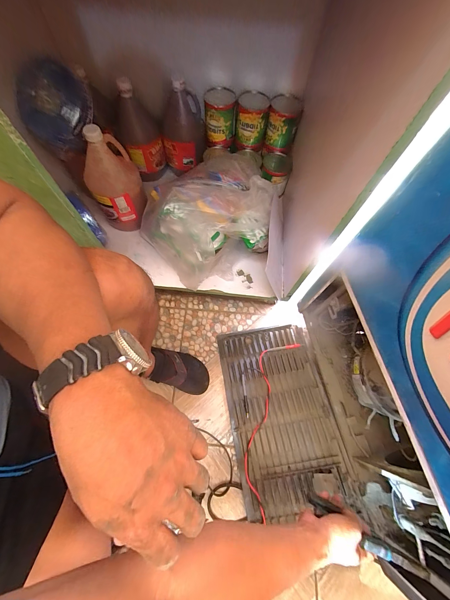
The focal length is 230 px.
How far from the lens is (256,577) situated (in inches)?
10.98

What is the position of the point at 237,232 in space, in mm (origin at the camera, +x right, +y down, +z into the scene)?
(33, -171, 594)

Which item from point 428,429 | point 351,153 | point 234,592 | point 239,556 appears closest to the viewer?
point 234,592

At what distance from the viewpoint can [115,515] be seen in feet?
0.49

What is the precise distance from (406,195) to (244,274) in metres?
0.47

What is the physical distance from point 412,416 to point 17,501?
2.236ft

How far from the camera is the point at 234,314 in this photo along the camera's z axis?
804 millimetres

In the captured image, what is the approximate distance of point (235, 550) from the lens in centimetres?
29.1

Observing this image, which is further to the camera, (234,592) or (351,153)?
(351,153)

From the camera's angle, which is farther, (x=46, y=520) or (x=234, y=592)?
(x=46, y=520)

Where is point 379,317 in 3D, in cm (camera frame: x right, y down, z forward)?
(26.4, 3.0, 39.8)

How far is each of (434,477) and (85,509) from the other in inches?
17.84

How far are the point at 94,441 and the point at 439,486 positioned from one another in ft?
1.51

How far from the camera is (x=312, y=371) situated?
69.3 centimetres

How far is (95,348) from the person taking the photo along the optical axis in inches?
6.67

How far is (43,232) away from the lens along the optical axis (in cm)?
23.1

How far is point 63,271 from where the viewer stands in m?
0.21

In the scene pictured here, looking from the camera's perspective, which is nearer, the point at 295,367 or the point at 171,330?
the point at 295,367

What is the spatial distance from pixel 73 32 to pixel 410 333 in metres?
1.07

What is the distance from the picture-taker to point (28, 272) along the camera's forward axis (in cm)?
19.9

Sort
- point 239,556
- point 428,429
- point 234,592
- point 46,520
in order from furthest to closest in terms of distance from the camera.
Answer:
point 46,520 > point 428,429 > point 239,556 > point 234,592

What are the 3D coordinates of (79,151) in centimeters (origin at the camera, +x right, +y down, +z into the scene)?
(-38.9, -39.8, 62.2)

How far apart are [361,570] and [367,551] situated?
0.986ft
